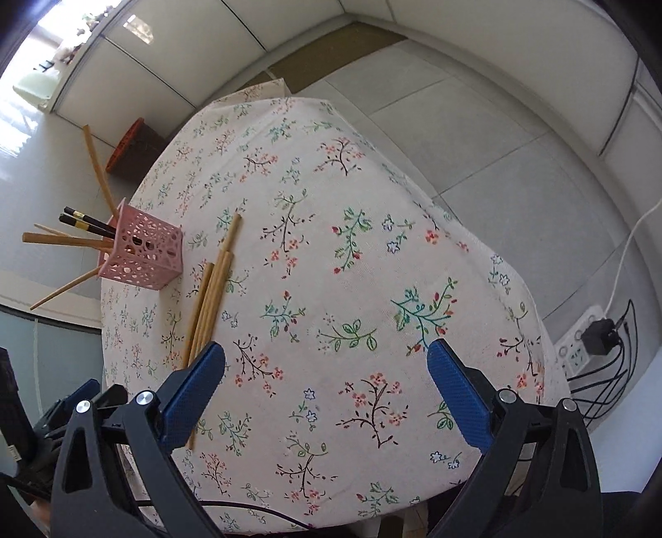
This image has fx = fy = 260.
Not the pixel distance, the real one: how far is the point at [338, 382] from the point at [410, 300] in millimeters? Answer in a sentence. A straight line from the point at [338, 382] to the point at [410, 300] would be 78 mm long.
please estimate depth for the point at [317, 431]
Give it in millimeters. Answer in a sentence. The point at [317, 431] lies at roughly 170 mm from the camera.
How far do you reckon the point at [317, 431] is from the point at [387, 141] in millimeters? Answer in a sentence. A string stretched from the point at [317, 431] to the point at [387, 141] would measure 565 mm.
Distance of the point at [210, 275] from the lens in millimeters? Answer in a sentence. The point at [210, 275] lies at roughly 255 mm from the camera.
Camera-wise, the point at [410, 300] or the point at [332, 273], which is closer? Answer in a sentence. Depth-wise, of the point at [410, 300] and the point at [332, 273], the nearer is the point at [410, 300].
